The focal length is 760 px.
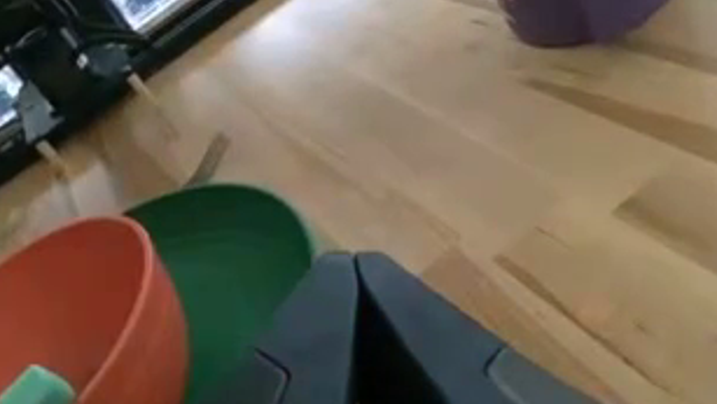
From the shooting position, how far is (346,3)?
0.652 meters

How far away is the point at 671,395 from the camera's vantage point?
263 mm

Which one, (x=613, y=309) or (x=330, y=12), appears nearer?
(x=613, y=309)

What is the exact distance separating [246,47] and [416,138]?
298mm

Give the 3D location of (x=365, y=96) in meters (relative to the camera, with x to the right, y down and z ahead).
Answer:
(0.003, -0.070, 0.508)

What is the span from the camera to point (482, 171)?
392mm

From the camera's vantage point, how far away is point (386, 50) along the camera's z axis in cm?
54.3

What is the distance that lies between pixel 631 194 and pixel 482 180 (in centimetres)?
7.6

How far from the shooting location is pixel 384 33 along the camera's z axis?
22.24 inches

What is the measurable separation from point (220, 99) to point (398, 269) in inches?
21.57

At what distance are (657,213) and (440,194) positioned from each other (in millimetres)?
109

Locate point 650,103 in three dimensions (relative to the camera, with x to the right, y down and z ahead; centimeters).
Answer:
(13.7, -4.7, 37.2)

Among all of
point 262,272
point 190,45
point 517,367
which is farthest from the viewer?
point 190,45

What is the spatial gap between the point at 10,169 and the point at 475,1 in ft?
1.601

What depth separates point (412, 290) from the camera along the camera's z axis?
0.094 meters

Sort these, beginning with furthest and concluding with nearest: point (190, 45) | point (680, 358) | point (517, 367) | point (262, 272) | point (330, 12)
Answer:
point (190, 45), point (330, 12), point (262, 272), point (680, 358), point (517, 367)

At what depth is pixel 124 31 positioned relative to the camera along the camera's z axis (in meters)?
0.745

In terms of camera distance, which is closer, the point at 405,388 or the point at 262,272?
the point at 405,388

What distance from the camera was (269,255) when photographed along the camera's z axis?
1.291ft

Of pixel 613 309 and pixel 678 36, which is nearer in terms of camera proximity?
pixel 613 309

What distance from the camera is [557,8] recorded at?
417 mm

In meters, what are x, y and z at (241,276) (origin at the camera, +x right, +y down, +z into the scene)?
(-0.063, 0.040, 0.405)

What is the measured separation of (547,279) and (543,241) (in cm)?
2.2
